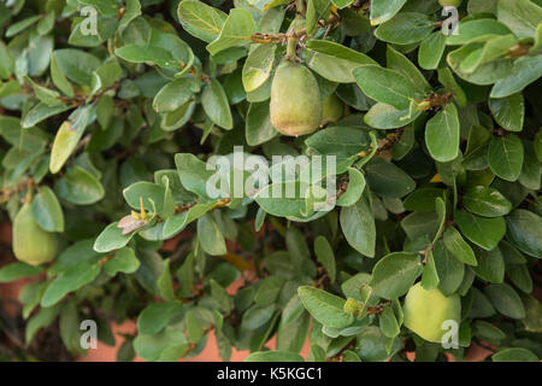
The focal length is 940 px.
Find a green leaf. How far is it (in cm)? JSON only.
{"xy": [334, 60], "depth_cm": 81.2}
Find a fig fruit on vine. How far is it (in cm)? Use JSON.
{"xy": [295, 100], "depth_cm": 77.5}
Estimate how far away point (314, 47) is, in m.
0.80
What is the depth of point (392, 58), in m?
0.81
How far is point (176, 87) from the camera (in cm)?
90.4
